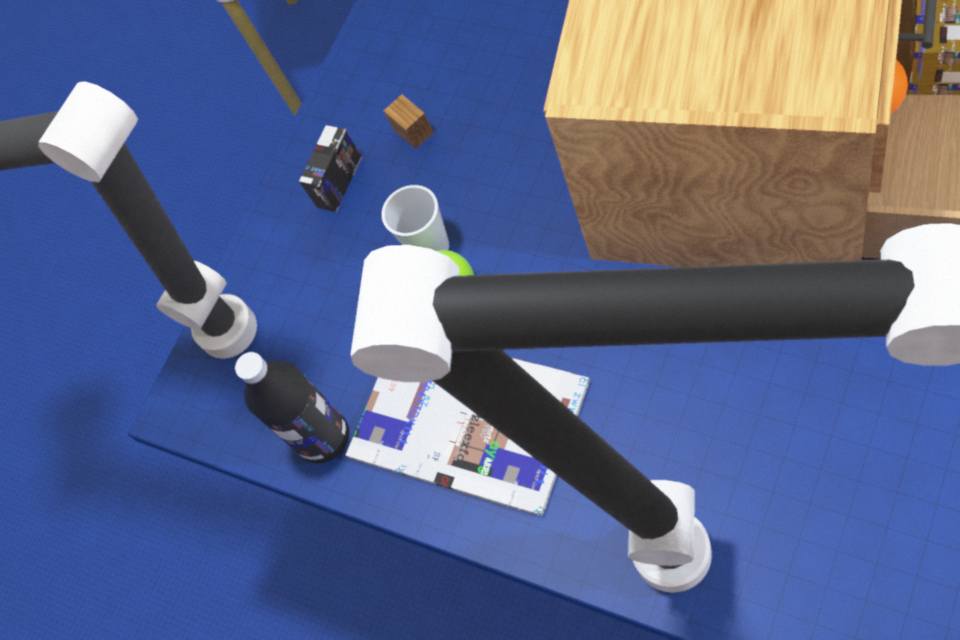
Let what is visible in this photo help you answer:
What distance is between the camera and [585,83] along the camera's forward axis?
1.18 m

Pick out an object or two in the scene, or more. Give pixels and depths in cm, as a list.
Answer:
- block (408, 121): 153.7 cm
- cup (413, 216): 147.6 cm

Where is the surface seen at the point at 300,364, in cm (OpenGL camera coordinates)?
(-22.6, -5.6, -147.1)

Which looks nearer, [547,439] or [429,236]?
[547,439]

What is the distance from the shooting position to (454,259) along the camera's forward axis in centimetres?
140.8

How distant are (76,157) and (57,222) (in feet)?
5.51

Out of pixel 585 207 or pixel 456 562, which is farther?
pixel 456 562

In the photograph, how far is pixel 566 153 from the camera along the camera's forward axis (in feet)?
4.02

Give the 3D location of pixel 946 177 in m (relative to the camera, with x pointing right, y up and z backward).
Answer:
(0.539, 0.165, -1.353)

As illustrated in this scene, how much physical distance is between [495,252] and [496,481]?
0.998ft

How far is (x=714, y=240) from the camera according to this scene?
132.7 cm

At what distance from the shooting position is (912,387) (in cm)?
127.6

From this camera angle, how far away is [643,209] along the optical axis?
1.30 metres

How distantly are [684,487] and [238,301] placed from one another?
2.113 ft

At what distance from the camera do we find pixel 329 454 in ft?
4.56

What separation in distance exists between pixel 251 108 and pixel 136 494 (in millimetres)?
886

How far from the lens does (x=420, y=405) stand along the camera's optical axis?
4.578 feet

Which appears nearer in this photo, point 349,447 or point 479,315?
point 479,315
